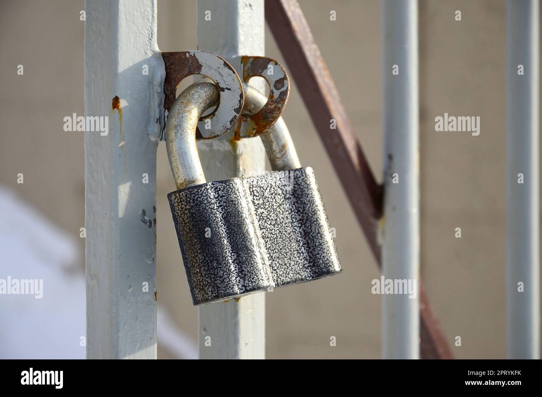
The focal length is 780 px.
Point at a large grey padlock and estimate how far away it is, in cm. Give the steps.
Pixel: (211, 212)
Edges: (180, 95), (233, 297)
Apparent size = sqrt((233 - 180)^2 + (297 - 95)^2) = 209 px
Real size: about 8.7 cm
Distance = focal length * real size / apparent size = 780 * 8.7 / 209 = 32.5 cm
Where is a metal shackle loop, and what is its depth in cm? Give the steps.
Pixel: (188, 132)
Edges: (179, 188), (195, 82)
Apparent size = sqrt((195 - 179)^2 + (188 - 82)^2) = 107 px
Real size: about 4.6 cm
Distance = focal length * real size / apparent size = 780 * 4.6 / 107 = 33.5 cm
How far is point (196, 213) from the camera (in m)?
0.324
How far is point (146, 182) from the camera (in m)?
0.343
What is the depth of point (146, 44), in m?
0.345
